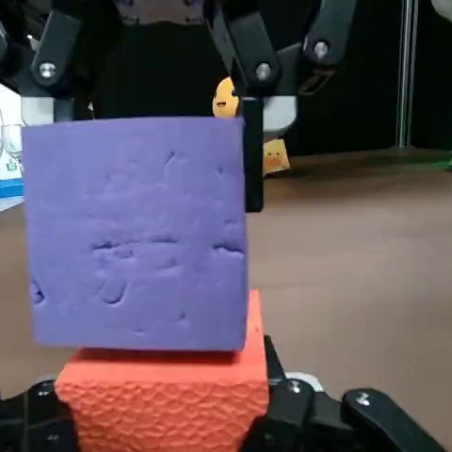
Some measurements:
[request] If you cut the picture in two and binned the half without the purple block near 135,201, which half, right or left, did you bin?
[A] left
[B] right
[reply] B
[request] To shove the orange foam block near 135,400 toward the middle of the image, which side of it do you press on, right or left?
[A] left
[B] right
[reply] A
